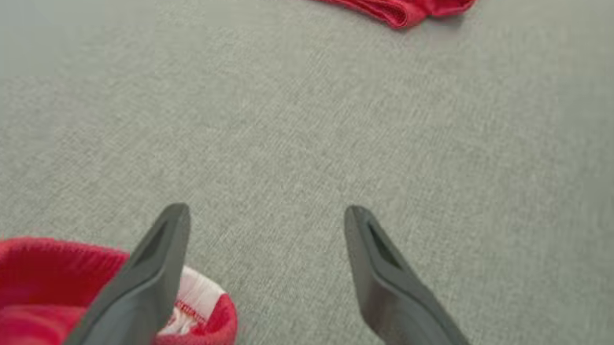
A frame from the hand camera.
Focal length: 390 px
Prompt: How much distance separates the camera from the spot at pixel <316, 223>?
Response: Approximately 176 millimetres.

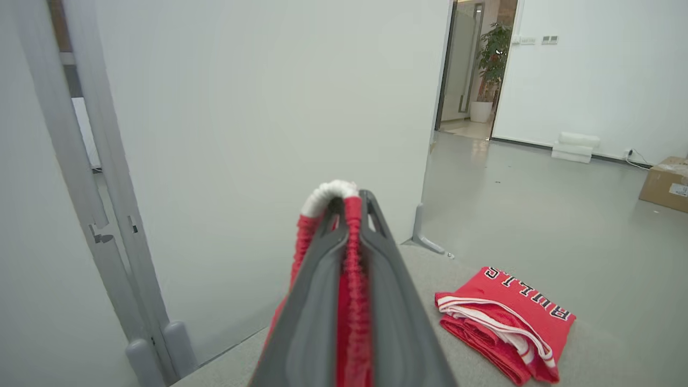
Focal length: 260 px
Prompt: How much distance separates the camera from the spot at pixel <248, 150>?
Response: Approximately 561 millimetres.

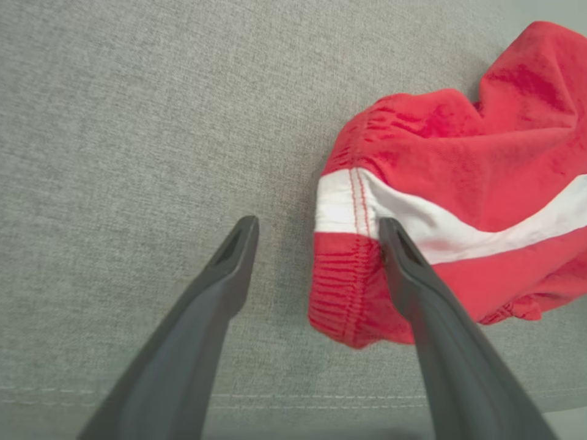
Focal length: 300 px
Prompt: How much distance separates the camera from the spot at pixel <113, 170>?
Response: Approximately 120 millimetres.

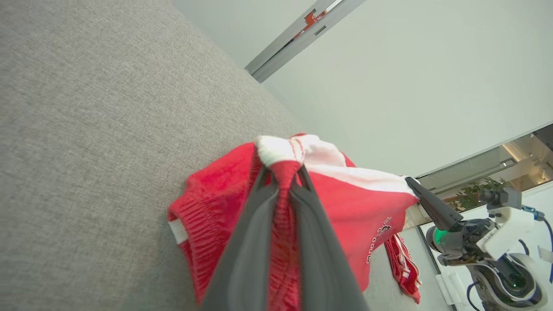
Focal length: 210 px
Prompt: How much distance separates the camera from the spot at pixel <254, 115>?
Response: Approximately 291 millimetres.

